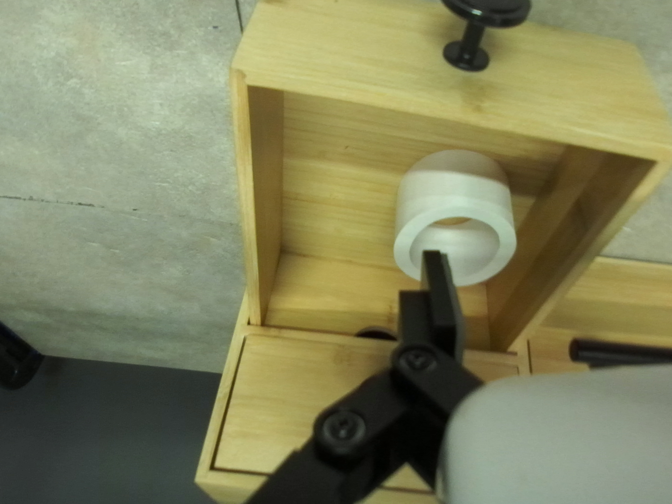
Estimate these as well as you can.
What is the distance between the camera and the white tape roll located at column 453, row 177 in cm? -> ~23.8 cm
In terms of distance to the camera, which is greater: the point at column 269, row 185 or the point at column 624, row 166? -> The point at column 269, row 185
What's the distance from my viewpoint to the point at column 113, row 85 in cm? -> ~26.1 cm
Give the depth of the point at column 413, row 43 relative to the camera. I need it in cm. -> ~17.6 cm
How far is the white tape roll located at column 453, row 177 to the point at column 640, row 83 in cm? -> ~8.7 cm
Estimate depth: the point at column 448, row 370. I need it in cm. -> ~10.1 cm
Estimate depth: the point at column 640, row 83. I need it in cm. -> ~17.4 cm
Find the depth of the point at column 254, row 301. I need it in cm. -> ~27.0 cm
